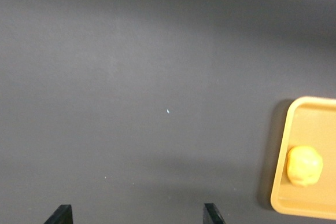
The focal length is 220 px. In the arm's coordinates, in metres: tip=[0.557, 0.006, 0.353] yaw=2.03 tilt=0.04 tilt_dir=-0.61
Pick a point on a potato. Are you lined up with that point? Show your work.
Potato: at (304, 164)
Going straight down, the gripper lands at: (153, 144)
Gap right in the picture ≈ 0.318 m
Gap up in the picture ≈ -0.041 m
Picture right, in the arm's axes = (cos(yaw), sin(yaw)) = (cos(2.03), sin(2.03)) = (-0.443, 0.896)
Picture up, in the arm's axes = (-sin(yaw), cos(yaw)) = (-0.896, -0.443)
Move = gap right * picture right + gap up * picture up = 0.318 * (-0.443, 0.896) + (-0.041) * (-0.896, -0.443) = (-0.104, 0.303) m
New position = tip + move = (0.557, 0.006) + (-0.104, 0.303) = (0.453, 0.309) m
Distance to move = sqrt((-0.104)^2 + 0.303^2) = 0.320 m
Lined up (within 0.02 m)? 0.320 >= 0.02, so no
